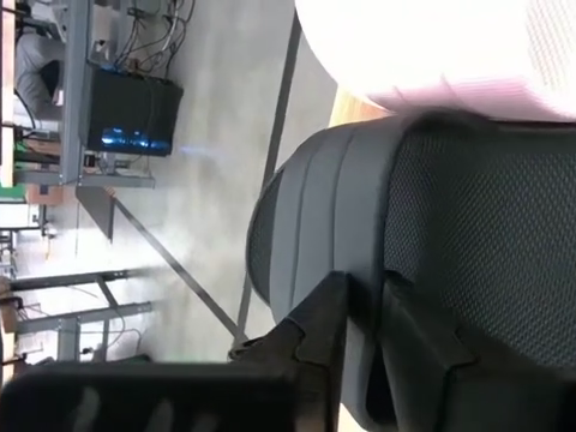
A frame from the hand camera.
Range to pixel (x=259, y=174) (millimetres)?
Around 1895mm

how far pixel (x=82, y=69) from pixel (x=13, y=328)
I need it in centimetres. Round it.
Around 167cm

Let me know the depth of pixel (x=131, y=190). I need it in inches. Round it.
Around 130in

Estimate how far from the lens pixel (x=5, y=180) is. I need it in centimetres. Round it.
Around 251cm

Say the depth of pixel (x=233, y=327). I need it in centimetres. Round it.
Around 210cm

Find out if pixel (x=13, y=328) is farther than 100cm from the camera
Yes

